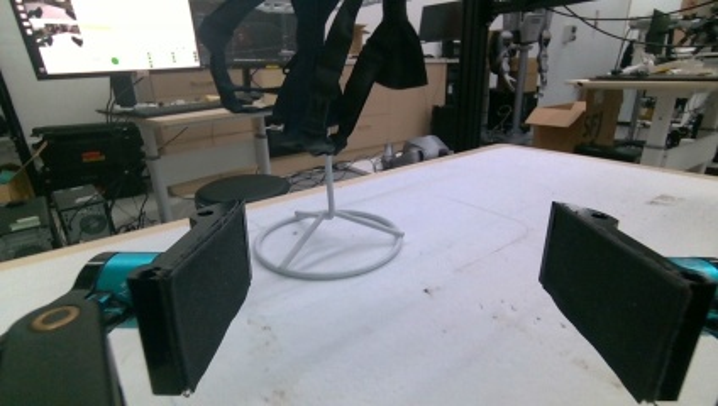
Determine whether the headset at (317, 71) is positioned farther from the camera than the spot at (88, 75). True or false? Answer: False
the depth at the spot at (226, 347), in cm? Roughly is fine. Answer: 22 centimetres
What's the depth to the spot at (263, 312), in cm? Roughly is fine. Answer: 25 centimetres
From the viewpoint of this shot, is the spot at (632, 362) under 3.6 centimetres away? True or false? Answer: False
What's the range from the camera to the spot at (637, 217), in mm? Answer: 383 millimetres
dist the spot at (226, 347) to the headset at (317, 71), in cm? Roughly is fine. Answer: 18 centimetres
